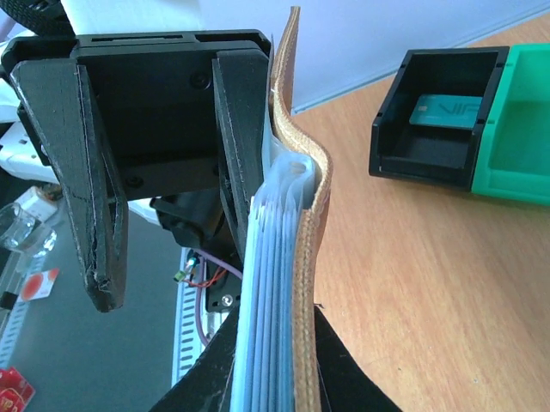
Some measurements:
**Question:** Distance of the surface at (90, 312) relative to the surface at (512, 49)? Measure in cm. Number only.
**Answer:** 69.7

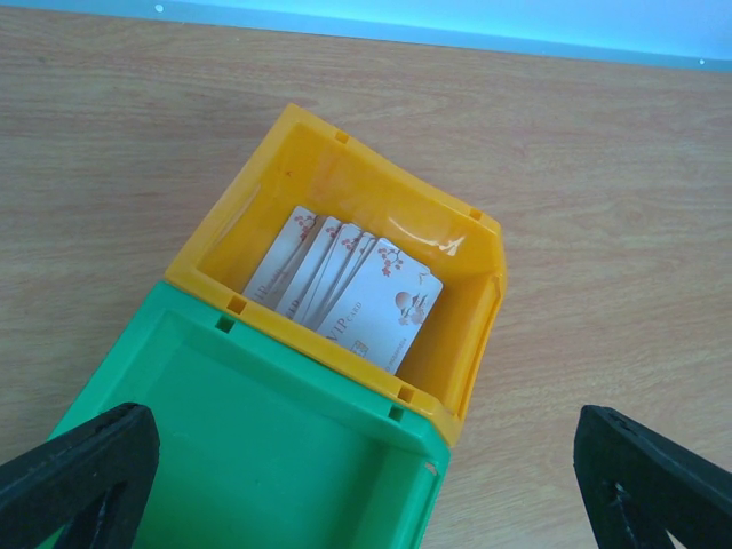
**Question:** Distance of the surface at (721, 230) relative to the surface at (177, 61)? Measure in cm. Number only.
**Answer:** 51.6

